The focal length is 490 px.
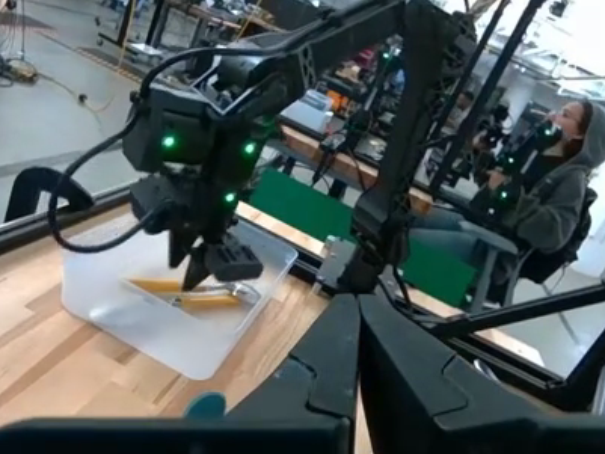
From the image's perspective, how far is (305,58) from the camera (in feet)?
1.56

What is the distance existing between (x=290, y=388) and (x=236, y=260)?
0.44m

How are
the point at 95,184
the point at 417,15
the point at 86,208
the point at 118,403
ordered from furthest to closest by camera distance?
the point at 95,184, the point at 86,208, the point at 417,15, the point at 118,403

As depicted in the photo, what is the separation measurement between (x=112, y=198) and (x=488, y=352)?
606 millimetres

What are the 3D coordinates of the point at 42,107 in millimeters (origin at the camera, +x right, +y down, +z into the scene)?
(-1806, -830, 3432)

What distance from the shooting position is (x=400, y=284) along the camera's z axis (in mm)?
769

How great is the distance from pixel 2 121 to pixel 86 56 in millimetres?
2424

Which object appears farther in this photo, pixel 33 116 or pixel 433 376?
pixel 33 116

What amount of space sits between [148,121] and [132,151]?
0.04 metres

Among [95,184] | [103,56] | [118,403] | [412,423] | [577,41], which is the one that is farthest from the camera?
[103,56]

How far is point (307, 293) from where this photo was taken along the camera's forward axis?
0.72m

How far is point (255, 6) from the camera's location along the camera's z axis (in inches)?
179.08

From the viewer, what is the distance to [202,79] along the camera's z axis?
0.49 metres

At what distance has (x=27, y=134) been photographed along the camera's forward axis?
2950 millimetres

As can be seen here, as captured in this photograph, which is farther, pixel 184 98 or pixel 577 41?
pixel 577 41

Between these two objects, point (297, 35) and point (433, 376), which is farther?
point (297, 35)

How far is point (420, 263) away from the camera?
167.7 cm

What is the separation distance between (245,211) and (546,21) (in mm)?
4949

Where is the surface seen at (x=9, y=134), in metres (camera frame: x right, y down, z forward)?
(-1.698, -0.534, 2.859)

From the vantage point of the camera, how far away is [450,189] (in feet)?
6.24

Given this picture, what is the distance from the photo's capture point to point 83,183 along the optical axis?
2.65 meters

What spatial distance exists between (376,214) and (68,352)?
42.7 centimetres

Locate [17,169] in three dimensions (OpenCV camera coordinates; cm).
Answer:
(-146.7, -29.5, 253.5)
